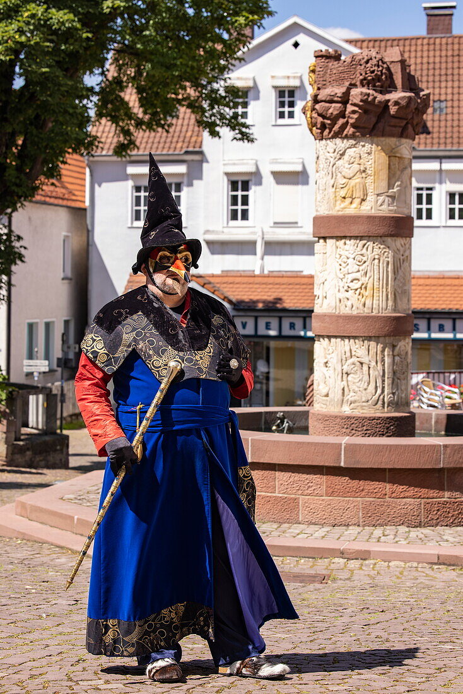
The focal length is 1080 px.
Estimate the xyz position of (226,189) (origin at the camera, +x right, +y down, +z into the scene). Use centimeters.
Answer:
(-15, -485, 3322)

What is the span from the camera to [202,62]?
69.0 feet

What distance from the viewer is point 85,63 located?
65.9ft

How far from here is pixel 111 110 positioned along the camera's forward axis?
22.8 meters

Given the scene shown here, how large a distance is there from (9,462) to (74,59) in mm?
7489

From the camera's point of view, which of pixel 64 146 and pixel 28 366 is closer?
pixel 64 146

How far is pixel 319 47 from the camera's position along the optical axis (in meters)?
32.1

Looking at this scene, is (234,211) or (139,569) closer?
(139,569)

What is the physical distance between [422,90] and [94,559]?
777 cm

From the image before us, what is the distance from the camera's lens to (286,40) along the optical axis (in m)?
32.5

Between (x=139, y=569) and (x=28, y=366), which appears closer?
(x=139, y=569)

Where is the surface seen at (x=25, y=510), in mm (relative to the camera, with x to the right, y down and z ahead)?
(-2051, 1624, 10727)

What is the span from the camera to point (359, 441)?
32.5 ft

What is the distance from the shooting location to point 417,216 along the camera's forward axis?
105 feet

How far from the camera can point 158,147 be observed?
33656mm

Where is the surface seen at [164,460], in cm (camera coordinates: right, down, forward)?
(-32, 54, 511)

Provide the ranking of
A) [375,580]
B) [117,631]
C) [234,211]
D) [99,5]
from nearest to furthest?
[117,631] → [375,580] → [99,5] → [234,211]

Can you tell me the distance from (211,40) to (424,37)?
1577cm

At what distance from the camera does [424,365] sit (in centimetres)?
3061

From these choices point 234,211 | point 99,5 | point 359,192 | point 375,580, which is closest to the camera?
point 375,580

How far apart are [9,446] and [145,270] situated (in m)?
13.4

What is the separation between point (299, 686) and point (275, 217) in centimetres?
2879

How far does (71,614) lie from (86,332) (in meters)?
2.13
